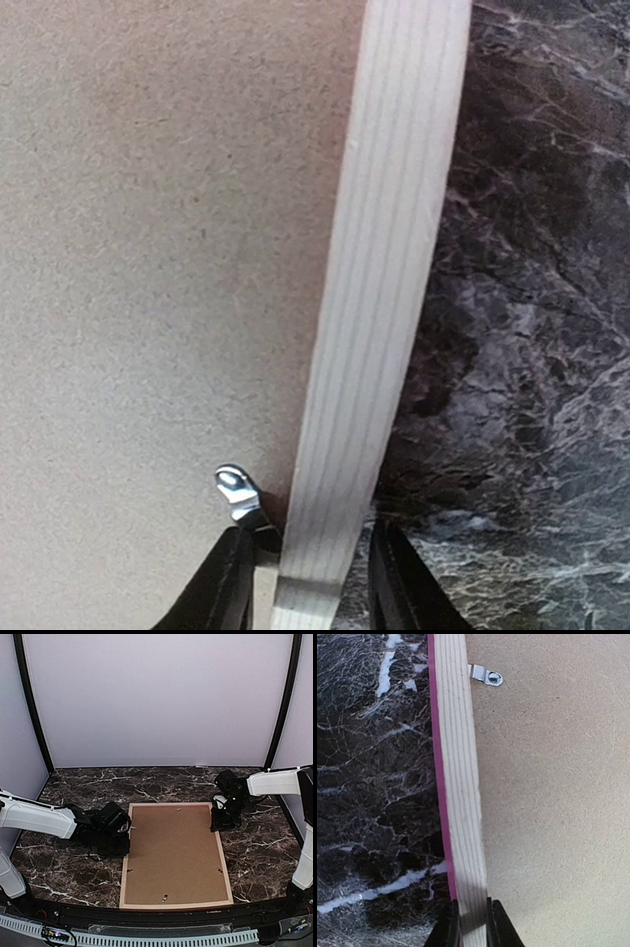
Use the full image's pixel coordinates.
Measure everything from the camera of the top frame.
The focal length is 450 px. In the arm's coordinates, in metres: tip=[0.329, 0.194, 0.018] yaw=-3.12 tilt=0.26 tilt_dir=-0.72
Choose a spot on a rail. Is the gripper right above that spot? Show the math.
Rail: pixel (382, 262)
Spot straight below the gripper: (312, 543)
Error right in the image ≈ 0.012 m
Error up in the image ≈ 0.064 m
Image right, in the arm's axes = (cos(yaw), sin(yaw)) = (cos(-3.12), sin(-3.12)) = (-1.000, -0.022)
Image up, in the arm's axes = (-sin(yaw), cos(yaw)) = (0.022, -1.000)
Move = error right × image right + error up × image up = 0.012 × (-1.000, -0.022) + 0.064 × (0.022, -1.000) = (-0.011, -0.064) m
Target = tip + move = (0.329, 0.194) + (-0.011, -0.064) = (0.318, 0.130) m
Length of the move = √((-0.011)² + (-0.064)²) = 0.065 m
Lined up (within 0.02 m)? 0.065 ≥ 0.02, so no
